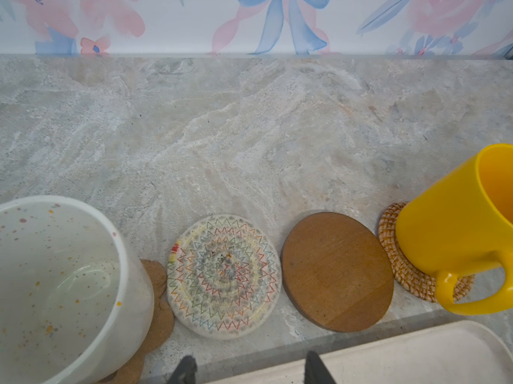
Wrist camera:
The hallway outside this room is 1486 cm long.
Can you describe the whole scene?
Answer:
A row of round coasters sits on a gray, stone-look surface, with a white speckled cup on the left and a yellow mug on the right. Two coasters in the middle are empty, one with a colorful pattern and one of plain brown wood. Part of a pale tray shows at the bottom, and a floral pattern in pink and blue runs along the top.
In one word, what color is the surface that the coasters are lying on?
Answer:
Gray
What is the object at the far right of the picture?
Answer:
It is a yellow mug with a handle.
How much space is there between your fingertips and the point seen at x=224, y=276?
Answer:
13.5 centimetres
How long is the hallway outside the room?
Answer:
The hallway is 1486 cm long.
